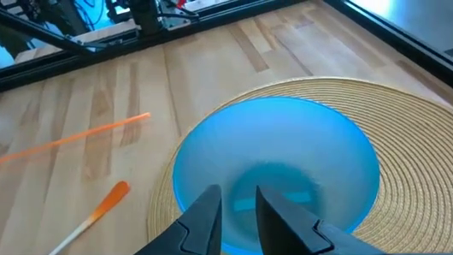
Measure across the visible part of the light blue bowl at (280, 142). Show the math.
Actual size ≈ 16.9 cm
Opposite edges: (181, 207), (368, 140)
Size in pixels = √((368 − 181)² + (207 − 140)²) = 199 px
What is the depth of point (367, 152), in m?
0.232
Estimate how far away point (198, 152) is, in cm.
28.4
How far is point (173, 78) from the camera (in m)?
0.487
